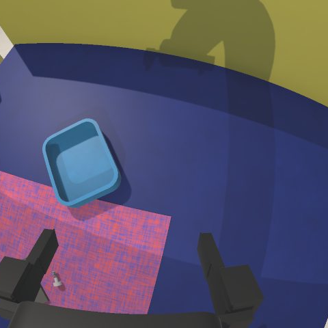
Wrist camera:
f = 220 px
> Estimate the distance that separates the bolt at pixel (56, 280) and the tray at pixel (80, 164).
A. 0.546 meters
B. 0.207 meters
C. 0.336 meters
B
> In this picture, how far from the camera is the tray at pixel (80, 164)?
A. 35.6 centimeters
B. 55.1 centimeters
A
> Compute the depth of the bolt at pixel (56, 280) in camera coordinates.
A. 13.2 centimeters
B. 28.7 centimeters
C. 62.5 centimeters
B
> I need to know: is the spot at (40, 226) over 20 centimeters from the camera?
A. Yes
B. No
A
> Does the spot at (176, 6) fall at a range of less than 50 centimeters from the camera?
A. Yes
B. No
A
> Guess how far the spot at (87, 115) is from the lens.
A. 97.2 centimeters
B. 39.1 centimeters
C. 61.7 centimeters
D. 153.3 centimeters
B
